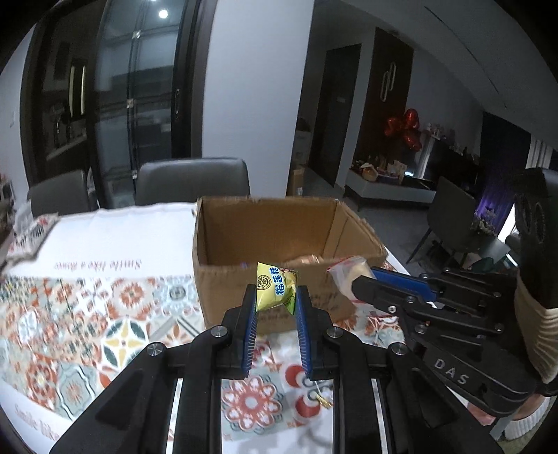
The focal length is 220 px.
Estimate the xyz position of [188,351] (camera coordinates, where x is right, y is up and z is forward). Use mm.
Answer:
(-32, -42, 66)

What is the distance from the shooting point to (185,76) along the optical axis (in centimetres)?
94.4

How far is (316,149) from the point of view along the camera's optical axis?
3.297m

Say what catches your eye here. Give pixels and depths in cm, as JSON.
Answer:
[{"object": "small yellow-green candy packet", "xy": [276, 286], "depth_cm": 11.2}, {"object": "patterned tile cloth", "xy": [105, 314], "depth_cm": 26.3}, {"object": "open cardboard box", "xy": [227, 276], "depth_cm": 19.9}]

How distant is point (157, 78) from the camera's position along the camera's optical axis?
0.895 metres

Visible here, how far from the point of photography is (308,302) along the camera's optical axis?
0.336ft

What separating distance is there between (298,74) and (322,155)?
2221 mm

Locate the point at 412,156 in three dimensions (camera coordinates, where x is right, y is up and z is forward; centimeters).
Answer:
(192.3, 115.0, 244.3)

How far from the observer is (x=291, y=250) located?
1.299 feet

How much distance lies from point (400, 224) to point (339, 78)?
2194mm

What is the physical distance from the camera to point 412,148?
6.640 feet

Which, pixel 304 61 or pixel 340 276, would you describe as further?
pixel 304 61

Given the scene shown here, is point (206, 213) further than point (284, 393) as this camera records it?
Yes

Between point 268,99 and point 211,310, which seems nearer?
point 211,310

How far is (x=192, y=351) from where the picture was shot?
0.216ft

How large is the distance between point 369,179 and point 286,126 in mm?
1308

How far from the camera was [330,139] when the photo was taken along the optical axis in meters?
2.869

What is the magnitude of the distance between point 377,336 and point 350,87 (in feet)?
9.526
